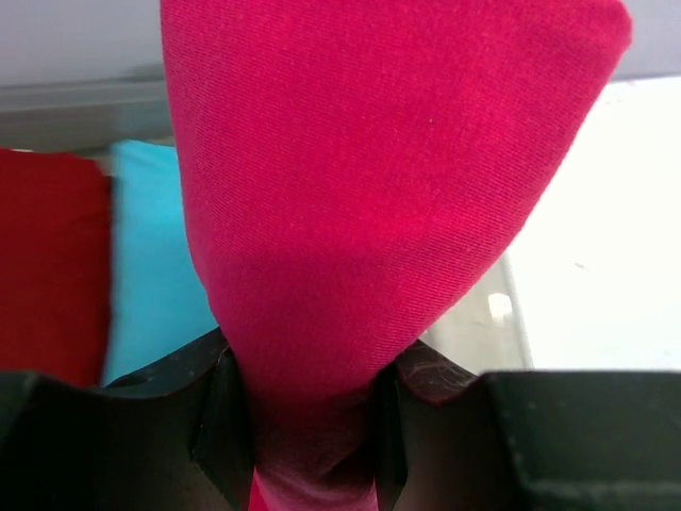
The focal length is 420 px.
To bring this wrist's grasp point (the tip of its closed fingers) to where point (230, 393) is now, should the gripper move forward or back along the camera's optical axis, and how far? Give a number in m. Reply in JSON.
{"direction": "back", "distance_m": 0.055}

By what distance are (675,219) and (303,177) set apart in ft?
1.710

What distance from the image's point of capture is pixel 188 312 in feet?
1.001

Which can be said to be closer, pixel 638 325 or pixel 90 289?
pixel 90 289

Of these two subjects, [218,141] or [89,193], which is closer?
[218,141]

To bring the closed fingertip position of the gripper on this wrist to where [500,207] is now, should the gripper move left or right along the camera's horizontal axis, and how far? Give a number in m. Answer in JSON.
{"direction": "right", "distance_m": 0.037}

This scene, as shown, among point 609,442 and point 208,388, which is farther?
point 208,388

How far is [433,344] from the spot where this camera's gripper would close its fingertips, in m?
0.256

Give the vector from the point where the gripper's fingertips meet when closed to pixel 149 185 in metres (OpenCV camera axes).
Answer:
(-0.140, -0.075, 0.180)

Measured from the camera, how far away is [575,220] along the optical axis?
16.71 inches

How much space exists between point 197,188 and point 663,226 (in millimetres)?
518

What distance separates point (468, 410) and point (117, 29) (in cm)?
32.6

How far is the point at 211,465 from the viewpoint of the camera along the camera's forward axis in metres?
0.080

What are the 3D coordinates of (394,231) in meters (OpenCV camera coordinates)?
(0.011, -0.005, 0.077)

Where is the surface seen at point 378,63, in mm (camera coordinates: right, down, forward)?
(7, -32, 67)

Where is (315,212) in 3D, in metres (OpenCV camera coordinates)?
(-0.003, -0.009, 0.077)

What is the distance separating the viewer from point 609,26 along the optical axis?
6.6 centimetres

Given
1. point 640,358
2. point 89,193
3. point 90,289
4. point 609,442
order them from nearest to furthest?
point 609,442, point 90,289, point 89,193, point 640,358

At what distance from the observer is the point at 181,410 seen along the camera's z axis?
66 millimetres

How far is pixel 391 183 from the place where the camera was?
7.4 centimetres

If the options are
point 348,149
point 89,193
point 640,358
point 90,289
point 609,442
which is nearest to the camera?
point 609,442

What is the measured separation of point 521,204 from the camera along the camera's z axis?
80 mm

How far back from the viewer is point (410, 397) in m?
0.063

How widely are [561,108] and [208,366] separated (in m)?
0.081

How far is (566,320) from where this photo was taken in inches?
15.71

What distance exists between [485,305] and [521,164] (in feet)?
1.121
